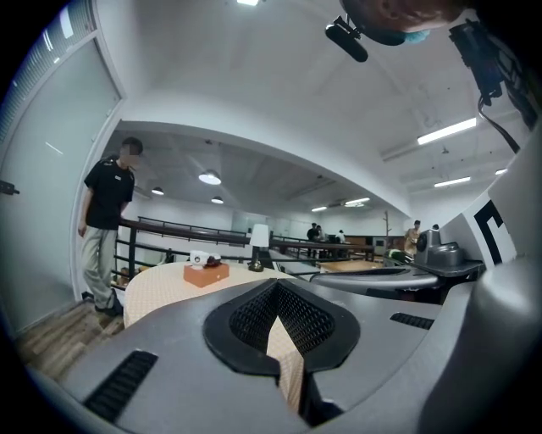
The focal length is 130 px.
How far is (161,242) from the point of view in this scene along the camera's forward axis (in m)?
4.75

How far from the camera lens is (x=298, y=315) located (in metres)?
0.08

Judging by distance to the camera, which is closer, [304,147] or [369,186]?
[304,147]

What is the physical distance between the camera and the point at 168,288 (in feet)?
1.43

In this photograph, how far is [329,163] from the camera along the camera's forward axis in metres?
1.83

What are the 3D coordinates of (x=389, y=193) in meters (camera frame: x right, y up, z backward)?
(3.024, 0.581, -2.695)

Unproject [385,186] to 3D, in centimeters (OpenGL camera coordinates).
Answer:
(287.2, 74.3, -265.9)

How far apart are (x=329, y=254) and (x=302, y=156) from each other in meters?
3.13

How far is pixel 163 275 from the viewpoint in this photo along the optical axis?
542mm

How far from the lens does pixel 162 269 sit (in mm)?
604

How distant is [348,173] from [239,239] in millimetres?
2068

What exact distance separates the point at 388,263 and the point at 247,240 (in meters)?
1.53

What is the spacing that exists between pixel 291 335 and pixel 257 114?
2.06 meters

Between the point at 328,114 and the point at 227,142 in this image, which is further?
the point at 328,114

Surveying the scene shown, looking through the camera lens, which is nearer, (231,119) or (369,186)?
(231,119)

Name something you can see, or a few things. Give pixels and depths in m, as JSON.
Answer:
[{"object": "railing", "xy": [185, 230], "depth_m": 1.089}]

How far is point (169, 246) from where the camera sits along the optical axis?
16.029 ft

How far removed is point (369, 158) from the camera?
8.224 feet
